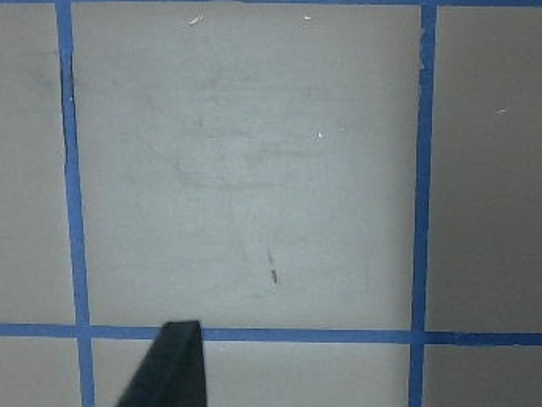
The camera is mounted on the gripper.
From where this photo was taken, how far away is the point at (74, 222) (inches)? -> 21.2
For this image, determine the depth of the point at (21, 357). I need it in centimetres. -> 57.3
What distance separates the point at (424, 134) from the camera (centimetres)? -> 48.6
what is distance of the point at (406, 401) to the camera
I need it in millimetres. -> 542
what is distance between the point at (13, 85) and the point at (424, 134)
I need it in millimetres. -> 278
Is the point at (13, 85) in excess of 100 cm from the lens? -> No.
